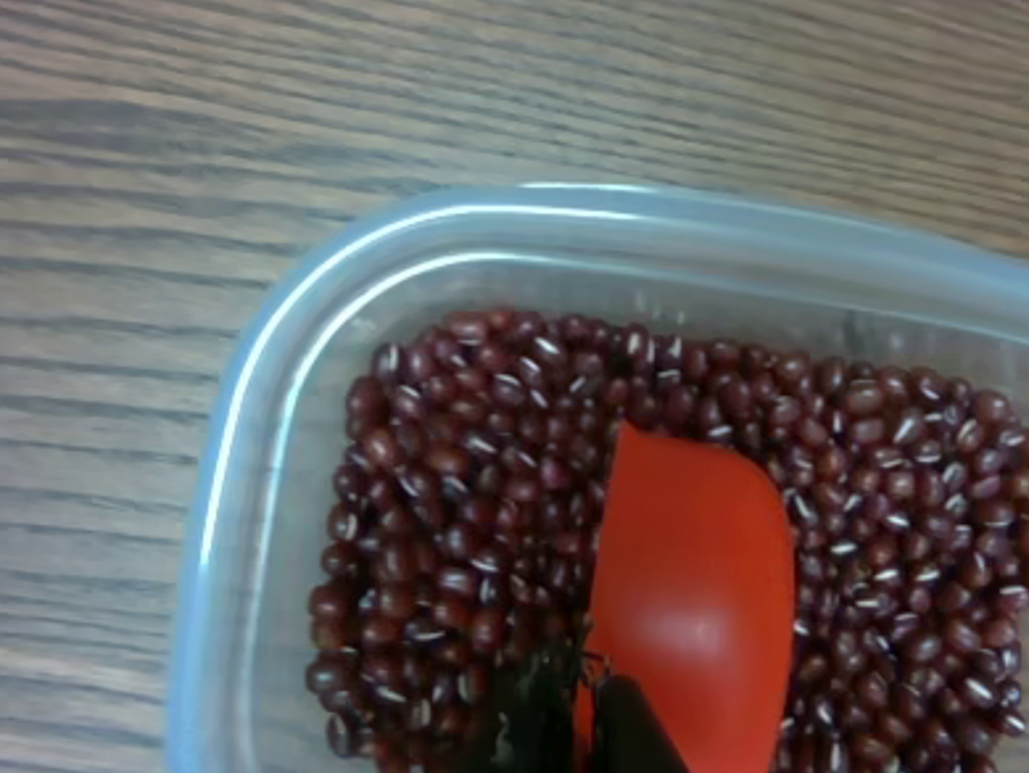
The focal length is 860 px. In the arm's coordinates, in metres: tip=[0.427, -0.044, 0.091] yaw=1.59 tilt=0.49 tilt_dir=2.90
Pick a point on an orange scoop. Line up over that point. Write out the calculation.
Orange scoop: at (695, 539)
Going straight down, the gripper lands at: (547, 605)
Gap right in the image ≈ 0.016 m
Gap up in the image ≈ 0.017 m
Image right, in the arm's axes = (cos(yaw), sin(yaw)) = (cos(1.59), sin(1.59)) = (-0.019, 1.000)
Image up, in the arm's axes = (-sin(yaw), cos(yaw)) = (-1.000, -0.019)
Move = gap right × image right + gap up × image up = 0.016 × (-0.019, 1.000) + 0.017 × (-1.000, -0.019) = (-0.017, 0.016) m
Goal = tip + move = (0.427, -0.044) + (-0.017, 0.016) = (0.410, -0.028) m
Distance to move = √((-0.017)² + 0.016²) = 0.023 m
Lined up before moving (within 0.02 m)? 0.023 ≥ 0.02, so no
